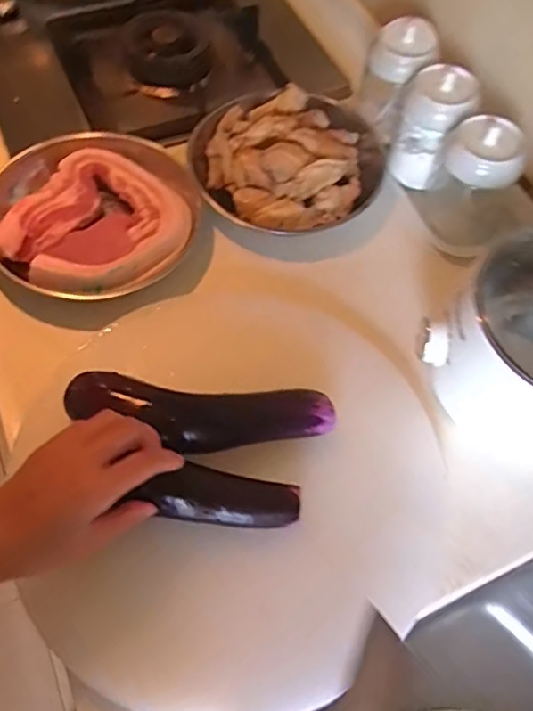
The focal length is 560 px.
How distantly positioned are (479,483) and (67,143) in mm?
564

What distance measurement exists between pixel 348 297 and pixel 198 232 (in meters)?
0.175

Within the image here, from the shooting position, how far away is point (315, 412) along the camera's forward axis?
0.478 metres

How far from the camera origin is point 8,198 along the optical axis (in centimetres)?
58.2

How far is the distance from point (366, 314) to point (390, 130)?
242mm

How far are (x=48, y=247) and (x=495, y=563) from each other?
20.62 inches

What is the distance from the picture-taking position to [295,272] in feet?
2.028

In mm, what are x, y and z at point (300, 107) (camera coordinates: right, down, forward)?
(42, -300, 683)

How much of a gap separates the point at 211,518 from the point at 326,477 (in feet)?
0.431

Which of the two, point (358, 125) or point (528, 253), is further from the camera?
point (358, 125)

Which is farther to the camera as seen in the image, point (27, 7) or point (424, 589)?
point (27, 7)

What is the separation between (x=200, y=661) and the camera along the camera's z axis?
451mm

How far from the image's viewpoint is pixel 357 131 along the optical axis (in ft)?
2.277

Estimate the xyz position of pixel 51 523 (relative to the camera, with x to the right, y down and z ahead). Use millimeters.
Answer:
(-138, 108, 362)

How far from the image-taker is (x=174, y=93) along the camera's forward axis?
0.724 metres

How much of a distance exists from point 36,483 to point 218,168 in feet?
1.400

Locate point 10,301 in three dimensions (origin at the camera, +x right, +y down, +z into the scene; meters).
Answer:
(-0.261, -0.055, 0.575)

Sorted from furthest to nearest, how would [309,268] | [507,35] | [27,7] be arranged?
[507,35], [27,7], [309,268]

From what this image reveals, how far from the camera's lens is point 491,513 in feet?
1.610

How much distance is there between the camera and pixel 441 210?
634mm

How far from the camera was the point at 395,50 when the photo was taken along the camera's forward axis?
61.7 cm

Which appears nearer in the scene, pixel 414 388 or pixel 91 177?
pixel 414 388

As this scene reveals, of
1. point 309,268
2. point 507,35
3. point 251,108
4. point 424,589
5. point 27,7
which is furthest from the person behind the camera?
point 507,35
